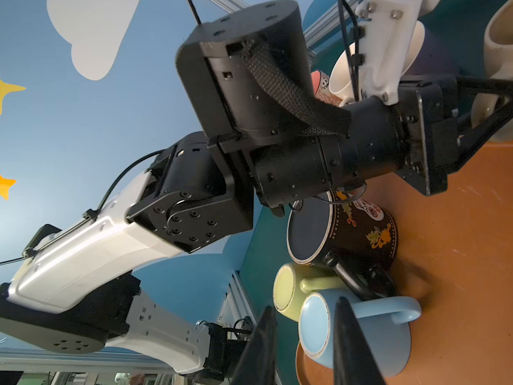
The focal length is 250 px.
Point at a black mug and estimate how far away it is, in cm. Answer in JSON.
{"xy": [342, 237], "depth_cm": 28.8}
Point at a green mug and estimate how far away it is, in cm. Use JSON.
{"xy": [298, 279], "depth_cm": 32.3}
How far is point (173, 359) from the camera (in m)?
0.402
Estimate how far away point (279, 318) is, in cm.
51.3
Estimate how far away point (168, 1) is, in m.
0.648
